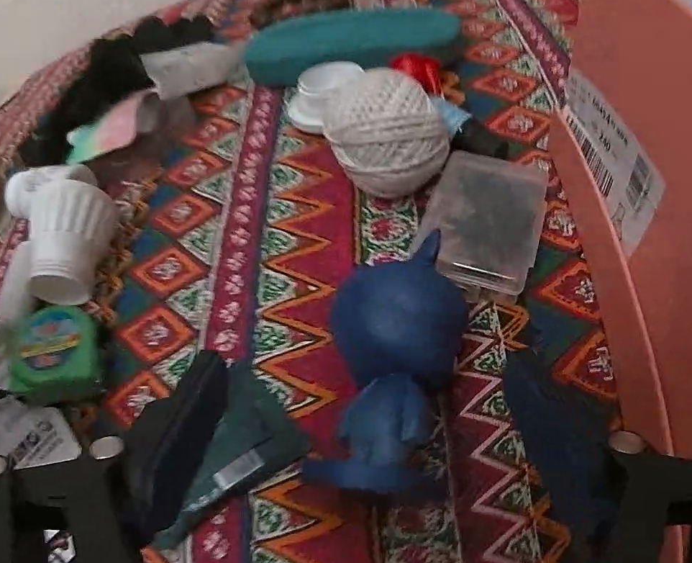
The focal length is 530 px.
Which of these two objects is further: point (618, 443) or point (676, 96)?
point (676, 96)

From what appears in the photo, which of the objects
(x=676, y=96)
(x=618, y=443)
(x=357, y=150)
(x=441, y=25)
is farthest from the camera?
(x=441, y=25)

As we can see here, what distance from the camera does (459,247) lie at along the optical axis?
191 millimetres

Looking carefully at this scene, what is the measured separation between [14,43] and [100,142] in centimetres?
60.9

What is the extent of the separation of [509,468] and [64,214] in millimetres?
269

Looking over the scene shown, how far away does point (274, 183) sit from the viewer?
0.257 metres

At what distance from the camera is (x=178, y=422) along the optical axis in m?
0.073

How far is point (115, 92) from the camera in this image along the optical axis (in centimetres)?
29.3

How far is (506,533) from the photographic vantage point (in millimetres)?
140

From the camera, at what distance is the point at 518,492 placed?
14.7cm

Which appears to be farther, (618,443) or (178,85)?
(178,85)

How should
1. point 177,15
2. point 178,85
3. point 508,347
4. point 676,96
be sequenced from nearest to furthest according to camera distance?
point 676,96 → point 508,347 → point 178,85 → point 177,15

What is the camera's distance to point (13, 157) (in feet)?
1.254

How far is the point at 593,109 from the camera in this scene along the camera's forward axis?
0.542ft

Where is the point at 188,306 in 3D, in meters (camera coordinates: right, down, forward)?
(-0.082, 0.014, 0.223)

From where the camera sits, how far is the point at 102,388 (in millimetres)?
200

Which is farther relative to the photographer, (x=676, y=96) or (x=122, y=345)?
(x=122, y=345)

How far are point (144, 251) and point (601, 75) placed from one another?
25.8 cm

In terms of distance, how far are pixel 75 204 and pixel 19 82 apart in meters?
0.692

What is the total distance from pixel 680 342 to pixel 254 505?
6.61 inches

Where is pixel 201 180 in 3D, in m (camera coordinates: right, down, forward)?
(-0.094, -0.063, 0.274)

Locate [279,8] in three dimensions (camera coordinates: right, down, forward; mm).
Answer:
(-70, -271, 388)

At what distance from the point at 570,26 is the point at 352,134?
0.247 m
